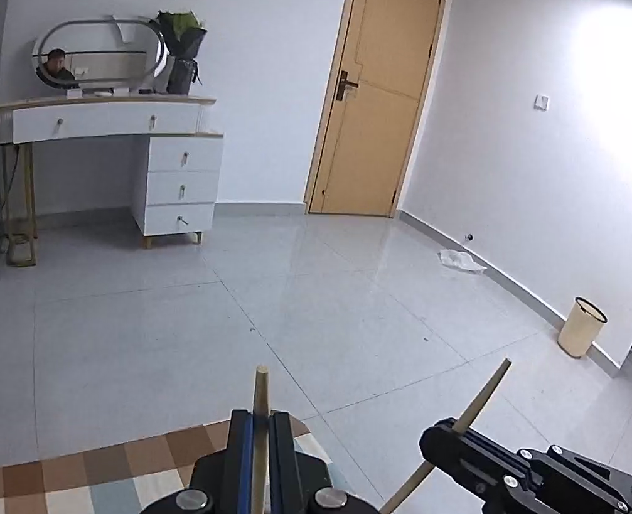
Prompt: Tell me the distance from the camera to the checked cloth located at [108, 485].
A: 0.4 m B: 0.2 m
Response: A

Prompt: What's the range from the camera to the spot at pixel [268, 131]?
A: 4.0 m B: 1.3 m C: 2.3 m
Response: C

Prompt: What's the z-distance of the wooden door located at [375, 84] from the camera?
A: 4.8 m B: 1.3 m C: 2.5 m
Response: C

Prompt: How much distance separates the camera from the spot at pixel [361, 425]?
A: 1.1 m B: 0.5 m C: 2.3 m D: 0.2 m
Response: A

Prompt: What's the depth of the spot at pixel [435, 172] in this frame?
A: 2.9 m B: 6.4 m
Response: A

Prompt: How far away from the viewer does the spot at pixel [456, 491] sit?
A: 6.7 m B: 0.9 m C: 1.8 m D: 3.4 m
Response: B

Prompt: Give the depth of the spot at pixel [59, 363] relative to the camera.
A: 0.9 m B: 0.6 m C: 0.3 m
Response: A

